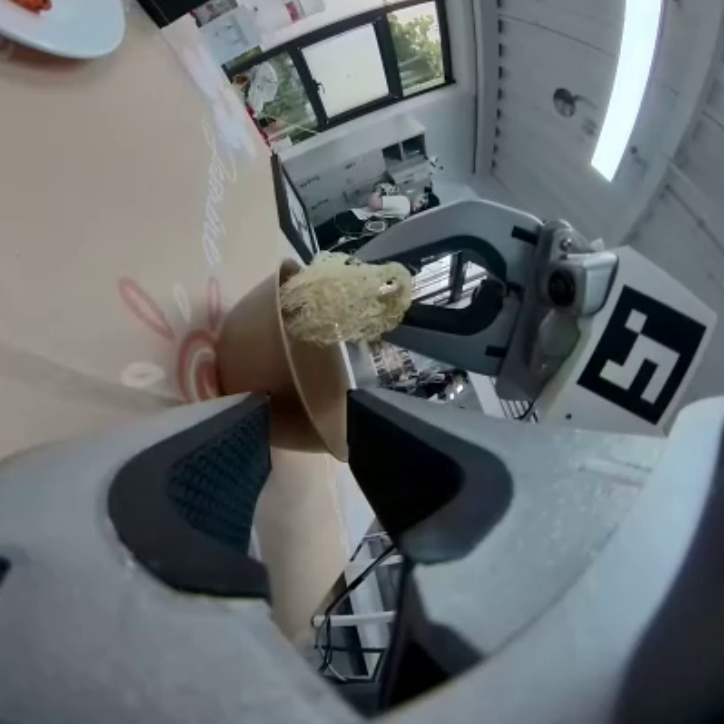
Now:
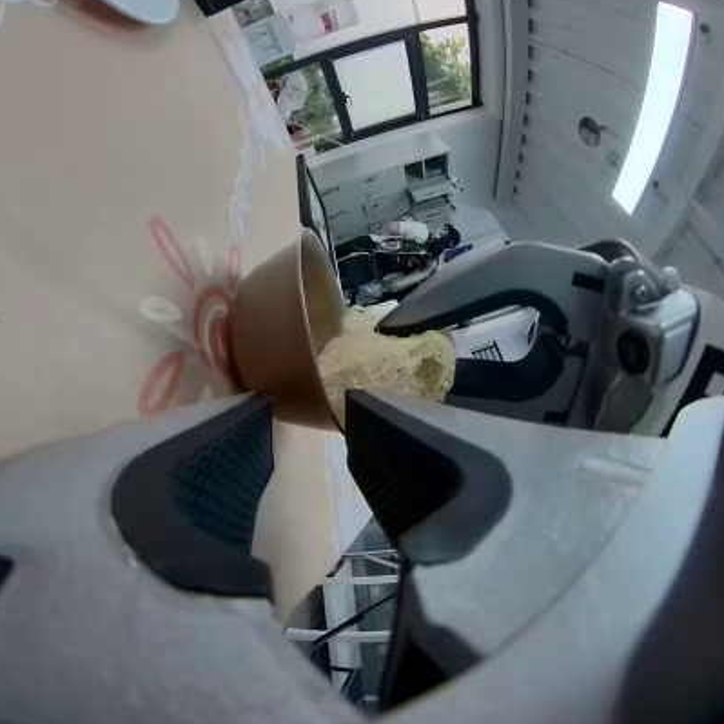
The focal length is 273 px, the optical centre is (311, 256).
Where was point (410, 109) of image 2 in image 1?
[384, 92]
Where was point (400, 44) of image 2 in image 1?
[368, 27]
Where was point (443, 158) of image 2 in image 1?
[420, 139]
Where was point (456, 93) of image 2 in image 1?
[428, 71]
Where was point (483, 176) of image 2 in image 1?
[461, 153]
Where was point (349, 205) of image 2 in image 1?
[330, 194]
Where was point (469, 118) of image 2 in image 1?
[442, 97]
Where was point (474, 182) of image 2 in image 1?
[453, 159]
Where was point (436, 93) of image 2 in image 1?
[408, 73]
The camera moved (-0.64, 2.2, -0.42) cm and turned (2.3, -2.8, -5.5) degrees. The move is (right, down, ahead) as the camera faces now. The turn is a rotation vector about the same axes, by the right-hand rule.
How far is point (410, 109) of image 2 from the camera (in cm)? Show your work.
Match in image 1: (384, 92)
Lens distortion: too large to triangulate
Depth ≈ 262.4 cm
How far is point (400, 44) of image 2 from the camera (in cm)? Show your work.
Match in image 1: (368, 27)
Lens distortion: too large to triangulate
Depth ≈ 212.3 cm
